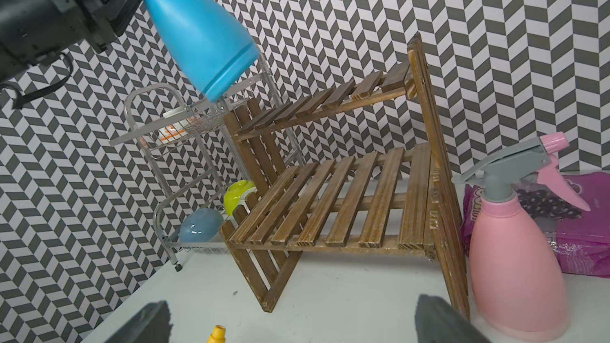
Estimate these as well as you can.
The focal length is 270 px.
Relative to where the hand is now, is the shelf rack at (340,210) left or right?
Right for the shelf rack at (340,210).
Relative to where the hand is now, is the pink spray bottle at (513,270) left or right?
Right for the pink spray bottle at (513,270).
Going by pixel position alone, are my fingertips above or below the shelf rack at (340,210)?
The fingertips appear below the shelf rack at (340,210) in the image.
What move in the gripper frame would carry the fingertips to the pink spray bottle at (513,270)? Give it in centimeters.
It's 23.2cm right, 12.9cm down and 13.3cm forward.
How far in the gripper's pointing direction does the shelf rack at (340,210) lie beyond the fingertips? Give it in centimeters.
Roughly 23.3cm.
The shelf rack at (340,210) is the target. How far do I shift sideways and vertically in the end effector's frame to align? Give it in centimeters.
Move the gripper 8.3cm right and 13.8cm down.
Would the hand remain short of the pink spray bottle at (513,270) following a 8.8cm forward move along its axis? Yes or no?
Yes.
